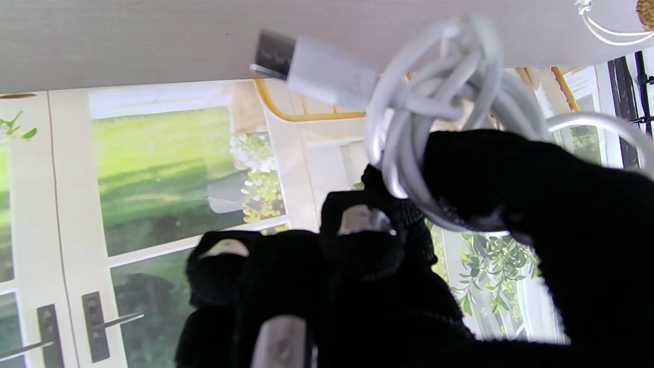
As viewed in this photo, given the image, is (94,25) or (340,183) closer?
(94,25)

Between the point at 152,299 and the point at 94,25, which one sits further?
the point at 152,299

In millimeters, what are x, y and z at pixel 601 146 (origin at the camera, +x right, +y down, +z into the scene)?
(831, -107, 853)

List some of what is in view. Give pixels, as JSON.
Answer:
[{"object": "white coil", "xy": [434, 108]}]

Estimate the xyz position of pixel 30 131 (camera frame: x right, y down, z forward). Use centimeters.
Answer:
(-34.8, -5.7, 31.4)

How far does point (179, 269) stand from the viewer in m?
0.34

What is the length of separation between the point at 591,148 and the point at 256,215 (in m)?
1.00

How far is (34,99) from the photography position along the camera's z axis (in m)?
0.32

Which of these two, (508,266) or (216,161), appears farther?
(508,266)

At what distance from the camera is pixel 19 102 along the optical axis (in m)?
0.31

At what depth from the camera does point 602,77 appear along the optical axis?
890 mm

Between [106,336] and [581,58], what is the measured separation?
3.332 ft

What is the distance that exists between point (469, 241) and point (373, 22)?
49.4cm

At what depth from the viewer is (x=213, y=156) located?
15.03 inches

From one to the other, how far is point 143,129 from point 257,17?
22.1cm

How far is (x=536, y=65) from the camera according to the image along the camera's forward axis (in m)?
0.64

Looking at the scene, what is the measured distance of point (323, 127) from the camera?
454 millimetres

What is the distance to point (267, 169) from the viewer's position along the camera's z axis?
40.8 centimetres
